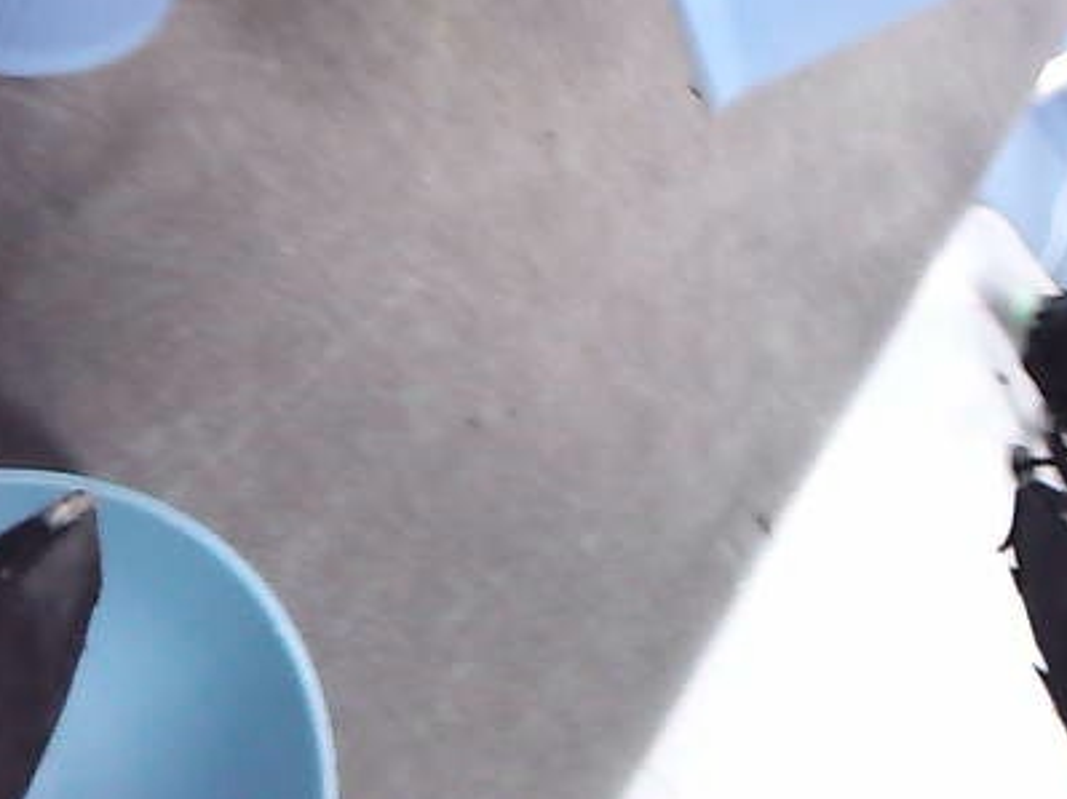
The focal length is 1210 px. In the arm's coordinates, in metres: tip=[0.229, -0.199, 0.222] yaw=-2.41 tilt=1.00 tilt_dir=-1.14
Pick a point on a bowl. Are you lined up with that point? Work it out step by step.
Bowl: at (188, 717)
Where the gripper would land if it went straight down: (217, 790)
Gap right in the picture ≈ -0.007 m
Gap up in the picture ≈ 0.016 m
Picture right, in the arm's axes = (cos(yaw), sin(yaw)) = (cos(-2.41), sin(-2.41)) = (-0.744, -0.668)
Picture up, in the arm's axes = (-sin(yaw), cos(yaw)) = (0.668, -0.744)
Move = gap right · picture right + gap up · picture up = -0.007 · (-0.744, -0.668) + 0.016 · (0.668, -0.744) = (0.016, -0.007) m
Target = tip + move = (0.229, -0.199) + (0.016, -0.007) = (0.245, -0.206) m
Distance to move = √(0.016² + (-0.007)²) = 0.017 m
Lined up (within 0.02 m)? 0.017 < 0.02, so yes
